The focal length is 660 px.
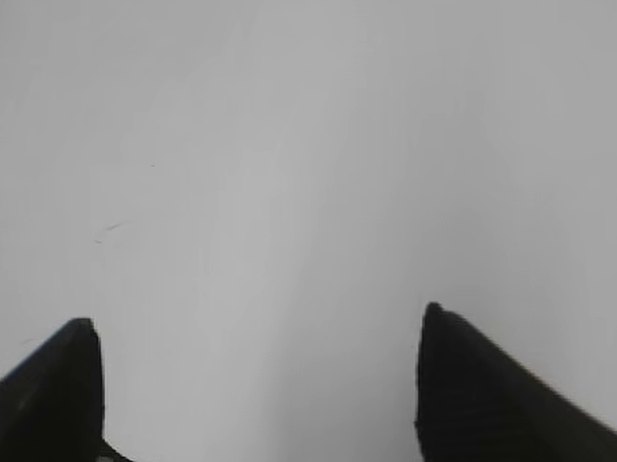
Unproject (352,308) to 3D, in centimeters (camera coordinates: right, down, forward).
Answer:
(2.3, 4.1, 35.3)

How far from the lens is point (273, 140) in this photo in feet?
1.303

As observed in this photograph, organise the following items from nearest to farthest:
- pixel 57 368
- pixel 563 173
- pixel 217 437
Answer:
pixel 57 368 < pixel 217 437 < pixel 563 173

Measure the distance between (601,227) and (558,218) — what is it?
0.89 inches

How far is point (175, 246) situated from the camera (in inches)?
14.47

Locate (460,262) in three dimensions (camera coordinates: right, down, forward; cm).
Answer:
(8.2, 1.7, 36.5)

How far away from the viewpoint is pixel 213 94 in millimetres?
411

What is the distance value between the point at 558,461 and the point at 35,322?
32.1 cm

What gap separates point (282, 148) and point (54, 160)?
0.455 ft

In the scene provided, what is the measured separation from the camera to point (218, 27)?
17.10 inches

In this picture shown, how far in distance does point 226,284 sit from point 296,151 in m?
0.093

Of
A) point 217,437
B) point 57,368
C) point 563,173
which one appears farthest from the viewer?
point 563,173

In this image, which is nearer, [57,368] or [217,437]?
[57,368]

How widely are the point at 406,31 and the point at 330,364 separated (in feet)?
0.739

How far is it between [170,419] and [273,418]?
0.052 metres

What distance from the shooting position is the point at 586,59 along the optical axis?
423mm

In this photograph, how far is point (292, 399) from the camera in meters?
0.333

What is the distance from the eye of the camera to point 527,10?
440mm

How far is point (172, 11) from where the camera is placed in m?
0.440

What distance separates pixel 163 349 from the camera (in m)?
0.342

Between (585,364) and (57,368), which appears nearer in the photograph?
(57,368)

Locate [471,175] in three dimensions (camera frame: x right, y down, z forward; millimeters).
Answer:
(93, -32, 388)
